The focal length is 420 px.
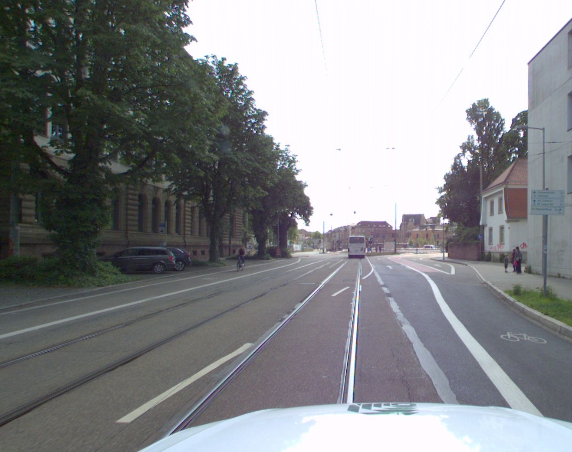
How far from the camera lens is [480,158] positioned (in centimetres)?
6026

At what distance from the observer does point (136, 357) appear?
6.39 metres

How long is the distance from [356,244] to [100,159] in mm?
44823

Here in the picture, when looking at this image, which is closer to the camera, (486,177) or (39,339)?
(39,339)

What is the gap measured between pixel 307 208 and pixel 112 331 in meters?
53.3

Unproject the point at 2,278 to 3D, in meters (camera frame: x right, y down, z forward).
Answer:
(-10.17, 1.99, 18.36)

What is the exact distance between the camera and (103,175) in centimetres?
2039

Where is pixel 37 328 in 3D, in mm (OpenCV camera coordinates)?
(-4521, 1949, 9136)

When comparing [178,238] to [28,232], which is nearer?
[28,232]

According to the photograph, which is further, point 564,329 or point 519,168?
point 519,168

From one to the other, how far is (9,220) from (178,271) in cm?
976

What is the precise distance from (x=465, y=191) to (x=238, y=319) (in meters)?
54.8

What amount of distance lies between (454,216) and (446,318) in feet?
189

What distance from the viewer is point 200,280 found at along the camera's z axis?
20553mm

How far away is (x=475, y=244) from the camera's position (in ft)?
153

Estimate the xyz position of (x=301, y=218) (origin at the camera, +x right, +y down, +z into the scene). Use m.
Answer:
(3.14, -1.09, 66.54)

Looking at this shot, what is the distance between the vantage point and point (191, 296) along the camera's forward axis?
13741 mm

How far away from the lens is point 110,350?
22.7ft

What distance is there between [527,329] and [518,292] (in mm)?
6304

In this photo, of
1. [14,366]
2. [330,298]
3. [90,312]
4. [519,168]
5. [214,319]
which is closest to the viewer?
[14,366]

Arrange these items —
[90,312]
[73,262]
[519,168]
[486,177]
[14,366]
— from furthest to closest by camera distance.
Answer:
[486,177], [519,168], [73,262], [90,312], [14,366]

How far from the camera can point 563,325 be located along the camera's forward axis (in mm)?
7359

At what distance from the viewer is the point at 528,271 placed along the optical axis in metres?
24.5
